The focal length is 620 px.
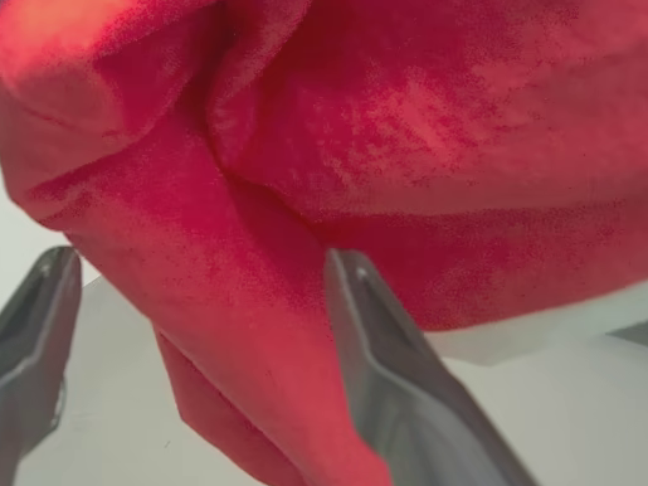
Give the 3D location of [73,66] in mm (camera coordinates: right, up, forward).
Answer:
(-36, 26, 84)

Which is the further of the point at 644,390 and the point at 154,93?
the point at 644,390

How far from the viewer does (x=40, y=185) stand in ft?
0.34

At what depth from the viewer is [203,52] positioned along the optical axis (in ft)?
0.35

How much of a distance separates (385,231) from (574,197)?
36 millimetres

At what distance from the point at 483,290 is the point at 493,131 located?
0.04 meters

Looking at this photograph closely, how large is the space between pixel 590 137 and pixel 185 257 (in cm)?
7.3

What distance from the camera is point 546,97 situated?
10.2cm

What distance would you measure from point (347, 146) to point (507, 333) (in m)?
0.06

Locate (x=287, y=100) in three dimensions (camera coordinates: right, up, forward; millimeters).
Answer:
(-7, 27, 116)

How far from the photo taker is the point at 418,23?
4.10 inches

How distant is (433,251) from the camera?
0.441 ft

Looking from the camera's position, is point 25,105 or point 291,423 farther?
point 291,423

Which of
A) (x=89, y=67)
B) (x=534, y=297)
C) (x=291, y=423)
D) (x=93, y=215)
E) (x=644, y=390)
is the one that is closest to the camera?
(x=89, y=67)

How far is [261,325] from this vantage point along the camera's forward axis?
0.14 metres

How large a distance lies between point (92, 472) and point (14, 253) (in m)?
0.29

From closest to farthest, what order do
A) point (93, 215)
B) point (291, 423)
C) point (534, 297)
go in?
point (93, 215) → point (534, 297) → point (291, 423)

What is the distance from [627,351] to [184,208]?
829 millimetres

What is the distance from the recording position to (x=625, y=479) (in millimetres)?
691

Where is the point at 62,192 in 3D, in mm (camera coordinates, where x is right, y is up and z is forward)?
(-47, 9, 104)

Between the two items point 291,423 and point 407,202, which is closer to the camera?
point 407,202

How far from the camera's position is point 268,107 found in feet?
0.39

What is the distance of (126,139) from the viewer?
100 mm
